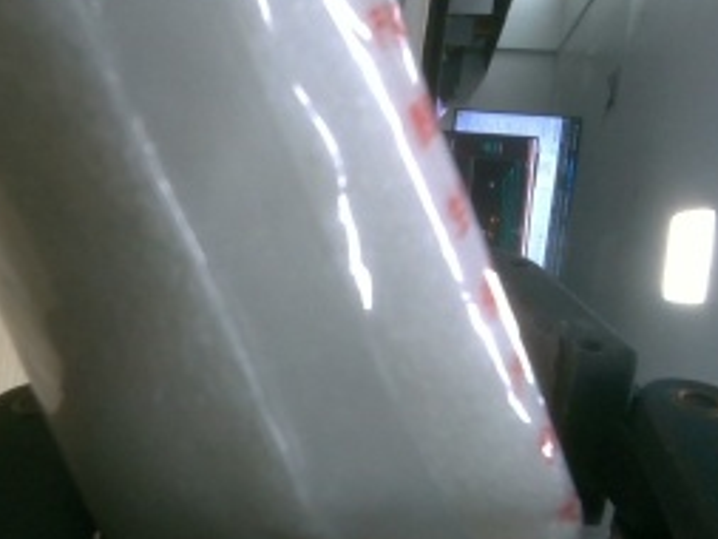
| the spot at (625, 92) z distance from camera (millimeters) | 3453 |
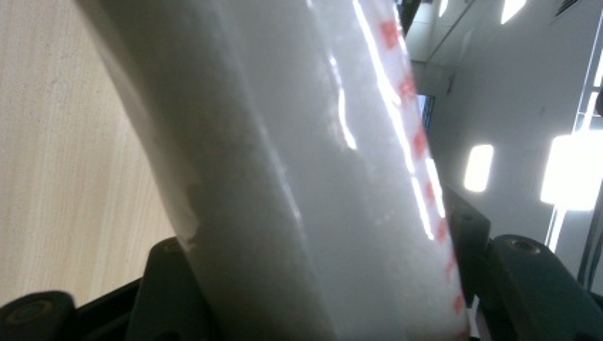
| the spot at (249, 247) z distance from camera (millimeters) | 52 |
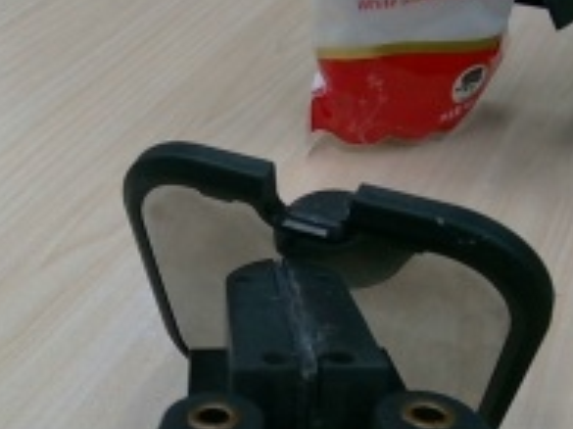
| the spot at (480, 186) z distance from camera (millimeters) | 339 |
